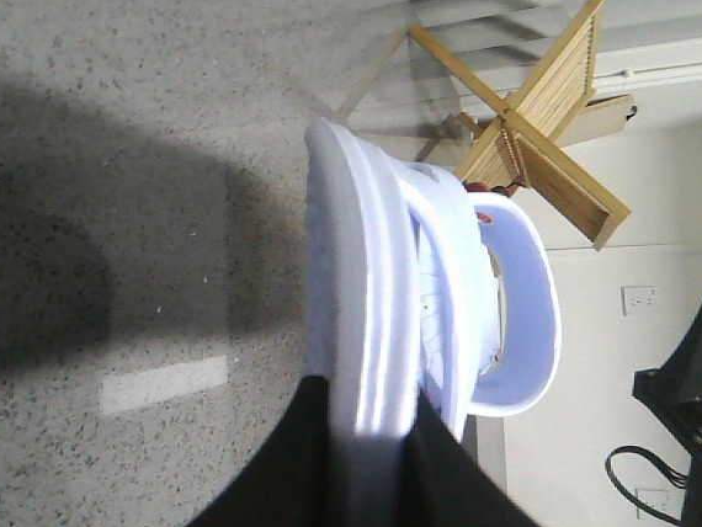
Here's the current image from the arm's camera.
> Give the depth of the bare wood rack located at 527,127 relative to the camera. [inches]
31.6 in
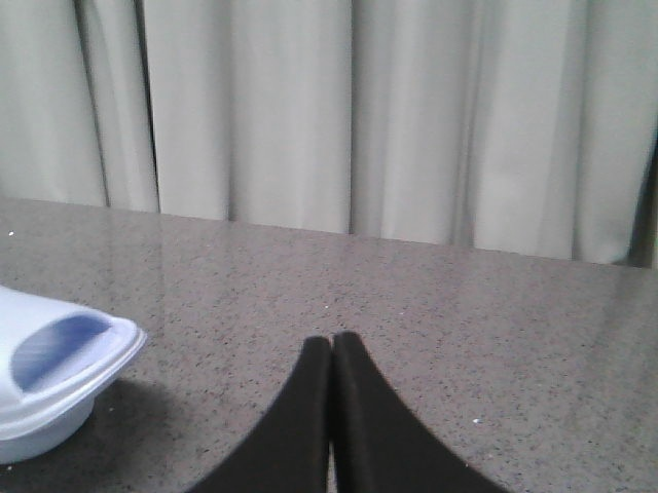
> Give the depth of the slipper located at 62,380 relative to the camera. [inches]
9.9 in
